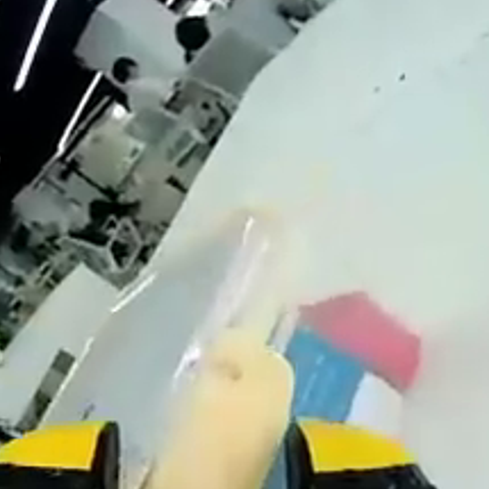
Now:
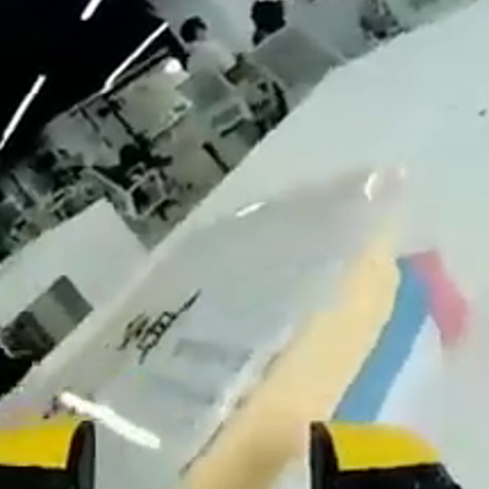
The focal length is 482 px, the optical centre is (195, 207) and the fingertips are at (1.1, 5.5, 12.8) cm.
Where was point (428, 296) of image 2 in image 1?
[364, 347]
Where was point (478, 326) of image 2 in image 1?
[428, 361]
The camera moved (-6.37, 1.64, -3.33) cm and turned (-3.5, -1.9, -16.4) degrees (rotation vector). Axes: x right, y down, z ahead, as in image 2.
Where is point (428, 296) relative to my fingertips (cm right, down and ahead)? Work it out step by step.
In image 1: (364, 347)
Lens distortion: too large to triangulate
Estimated depth ≈ 18.8 cm
Right of the camera ≈ 10.1 cm
Down from the camera ≈ 3.8 cm
Offset = (right, down, depth) − fingertips = (10.1, 3.8, 18.8) − (1.1, 5.5, 12.8) = (9.0, -1.7, 6.0) cm
Between the fingers? no
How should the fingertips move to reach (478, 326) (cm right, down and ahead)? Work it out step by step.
In image 1: (428, 361)
Lens distortion: too large to triangulate
Estimated depth ≈ 21.3 cm
Right of the camera ≈ 14.7 cm
Down from the camera ≈ 6.1 cm
Offset = (right, down, depth) − fingertips = (14.7, 6.1, 21.3) − (1.1, 5.5, 12.8) = (13.6, 0.6, 8.5) cm
Between the fingers? no
